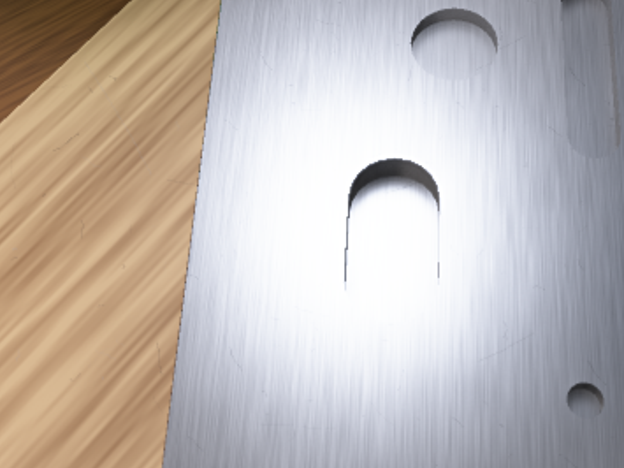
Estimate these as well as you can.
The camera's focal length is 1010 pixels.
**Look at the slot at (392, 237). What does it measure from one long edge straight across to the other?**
1.2 inches

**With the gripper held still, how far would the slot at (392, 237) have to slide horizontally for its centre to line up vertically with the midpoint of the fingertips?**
5.1 inches

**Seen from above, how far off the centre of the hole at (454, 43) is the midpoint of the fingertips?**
8.2 inches

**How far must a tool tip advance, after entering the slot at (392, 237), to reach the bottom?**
0.5 inches

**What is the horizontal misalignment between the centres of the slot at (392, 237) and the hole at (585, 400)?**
3.2 inches

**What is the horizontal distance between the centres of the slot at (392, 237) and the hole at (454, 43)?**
3.1 inches

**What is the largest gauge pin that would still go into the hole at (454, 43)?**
1.2 inches

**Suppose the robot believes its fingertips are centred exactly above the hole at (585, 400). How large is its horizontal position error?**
4.0 inches

